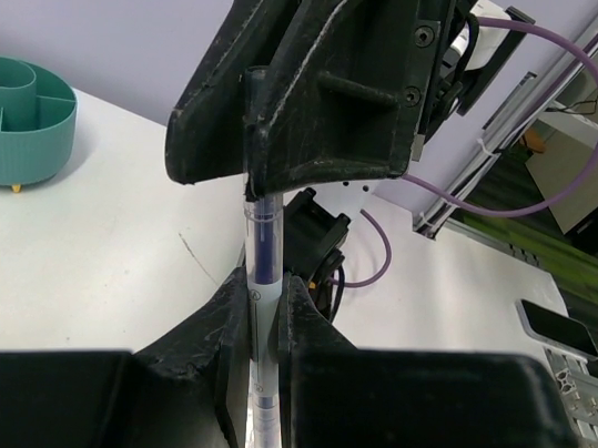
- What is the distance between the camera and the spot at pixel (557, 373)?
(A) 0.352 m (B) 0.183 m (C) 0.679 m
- (C)
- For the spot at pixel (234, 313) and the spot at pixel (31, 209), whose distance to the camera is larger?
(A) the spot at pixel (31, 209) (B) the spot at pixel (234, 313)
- (A)
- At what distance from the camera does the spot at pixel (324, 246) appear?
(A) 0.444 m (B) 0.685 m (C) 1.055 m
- (A)
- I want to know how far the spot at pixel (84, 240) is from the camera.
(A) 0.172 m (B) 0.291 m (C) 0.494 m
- (C)
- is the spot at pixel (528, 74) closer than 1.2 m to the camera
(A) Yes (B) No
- (A)
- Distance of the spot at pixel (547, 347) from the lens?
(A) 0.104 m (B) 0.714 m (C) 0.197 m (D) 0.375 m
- (B)
